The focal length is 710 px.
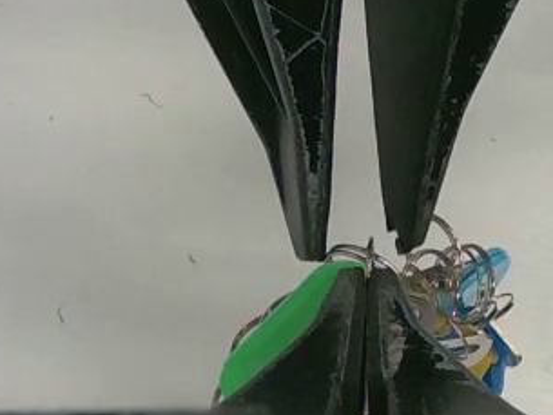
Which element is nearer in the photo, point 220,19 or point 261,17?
point 261,17

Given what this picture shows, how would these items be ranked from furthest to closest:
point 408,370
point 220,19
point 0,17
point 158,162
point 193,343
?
point 0,17, point 158,162, point 193,343, point 220,19, point 408,370

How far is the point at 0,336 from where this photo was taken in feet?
1.195

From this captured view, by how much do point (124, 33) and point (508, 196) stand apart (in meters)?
0.259

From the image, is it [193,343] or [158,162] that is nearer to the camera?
[193,343]

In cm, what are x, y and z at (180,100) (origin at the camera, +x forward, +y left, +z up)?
(42.5, 5.5, 6.3)

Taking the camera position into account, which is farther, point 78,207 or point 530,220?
point 78,207

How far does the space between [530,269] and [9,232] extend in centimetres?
27.1

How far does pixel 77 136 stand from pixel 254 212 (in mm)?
118

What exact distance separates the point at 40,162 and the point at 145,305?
11.3cm

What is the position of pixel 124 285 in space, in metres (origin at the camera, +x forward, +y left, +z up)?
(0.368, 0.074, -0.039)

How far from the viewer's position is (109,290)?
0.368 meters

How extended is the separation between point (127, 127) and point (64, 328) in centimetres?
12.1

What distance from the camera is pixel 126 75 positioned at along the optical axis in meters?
0.441

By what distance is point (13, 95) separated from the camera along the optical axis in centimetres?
44.4

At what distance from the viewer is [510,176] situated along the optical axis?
36.9 centimetres

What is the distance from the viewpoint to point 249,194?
38.6 centimetres

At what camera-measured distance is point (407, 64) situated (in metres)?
0.149

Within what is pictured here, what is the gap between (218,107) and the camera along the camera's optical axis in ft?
1.372

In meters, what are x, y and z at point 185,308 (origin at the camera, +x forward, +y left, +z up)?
(0.357, 0.043, -0.049)

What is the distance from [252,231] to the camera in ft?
1.227

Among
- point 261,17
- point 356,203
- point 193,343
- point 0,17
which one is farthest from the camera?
point 0,17
